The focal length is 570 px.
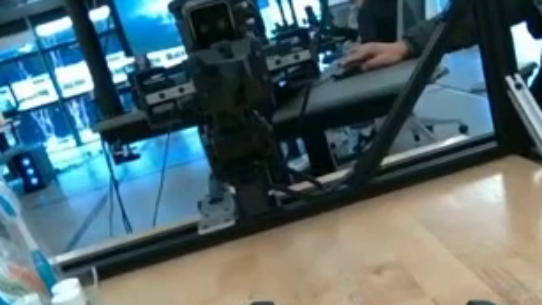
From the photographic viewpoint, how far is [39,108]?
15.555 feet

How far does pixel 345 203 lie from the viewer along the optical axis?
2.468 ft

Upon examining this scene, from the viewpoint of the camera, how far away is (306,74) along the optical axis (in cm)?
63.6

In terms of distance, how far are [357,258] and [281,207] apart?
20.5cm

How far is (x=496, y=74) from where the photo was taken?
0.727 meters

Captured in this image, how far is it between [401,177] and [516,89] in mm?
182

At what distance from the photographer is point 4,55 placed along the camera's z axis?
4.696m

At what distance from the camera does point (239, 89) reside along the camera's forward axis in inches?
21.67

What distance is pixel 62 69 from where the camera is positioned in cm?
474.7

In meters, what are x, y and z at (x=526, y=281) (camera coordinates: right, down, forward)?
(0.206, 0.103, 0.436)

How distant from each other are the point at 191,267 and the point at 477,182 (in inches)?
14.39

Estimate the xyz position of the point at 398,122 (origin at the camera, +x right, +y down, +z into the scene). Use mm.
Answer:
(163, -37, 728)

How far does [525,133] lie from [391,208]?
215 mm

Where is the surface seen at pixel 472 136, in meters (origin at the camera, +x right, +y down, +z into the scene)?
(0.296, -0.023, 0.828)

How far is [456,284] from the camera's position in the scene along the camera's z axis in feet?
1.529

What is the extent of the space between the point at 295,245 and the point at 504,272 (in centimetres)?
26.0

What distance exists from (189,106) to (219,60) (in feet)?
0.198

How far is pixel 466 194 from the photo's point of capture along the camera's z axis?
0.660 metres
